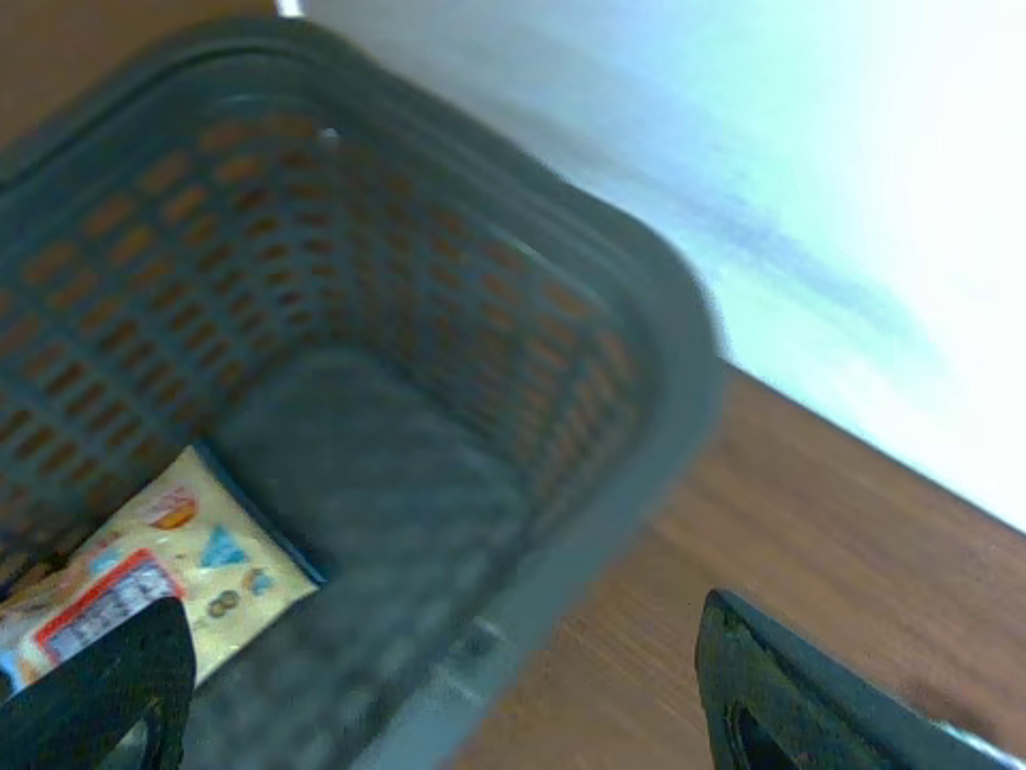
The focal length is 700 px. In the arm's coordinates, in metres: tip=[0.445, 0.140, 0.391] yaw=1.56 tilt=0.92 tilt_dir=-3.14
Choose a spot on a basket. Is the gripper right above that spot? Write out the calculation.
Basket: at (261, 264)
Spot straight below the gripper: (454, 686)
Gap right in the image ≈ -0.125 m
Gap up in the image ≈ 0.254 m
Image right, in the arm's axes = (cos(yaw), sin(yaw)) = (cos(1.56), sin(1.56)) = (0.011, 1.000)
Image up, in the arm's axes = (-sin(yaw), cos(yaw)) = (-1.000, 0.011)
Move = gap right × image right + gap up × image up = -0.125 × (0.011, 1.000) + 0.254 × (-1.000, 0.011) = (-0.255, -0.122) m
New position = tip + move = (0.445, 0.140) + (-0.255, -0.122) = (0.190, 0.018) m
Length of the move = √((-0.255)² + (-0.122)²) = 0.283 m
Lined up (within 0.02 m)? 0.283 ≥ 0.02, so no
